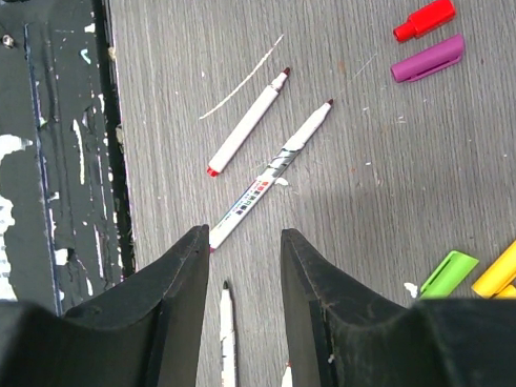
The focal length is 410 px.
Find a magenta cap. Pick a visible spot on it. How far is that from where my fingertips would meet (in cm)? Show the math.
Where the fingertips would meet: at (243, 236), depth ≈ 14.9 cm
Magenta cap: at (442, 55), depth ≈ 24.0 cm
Ahead = object depth - fingertip depth = 24.0 - 14.9 = 9.1 cm
Right of the fingertips ≈ 11.5 cm
Down from the fingertips ≈ -9.5 cm
Distance = √(ahead² + right² + down²) = √(9.1² + 11.5² + (-9.5)²) = 17.5 cm
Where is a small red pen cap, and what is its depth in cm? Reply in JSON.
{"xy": [440, 11], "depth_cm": 23.8}
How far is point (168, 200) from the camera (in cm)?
29.9
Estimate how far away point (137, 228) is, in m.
0.306
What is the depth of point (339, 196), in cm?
26.7
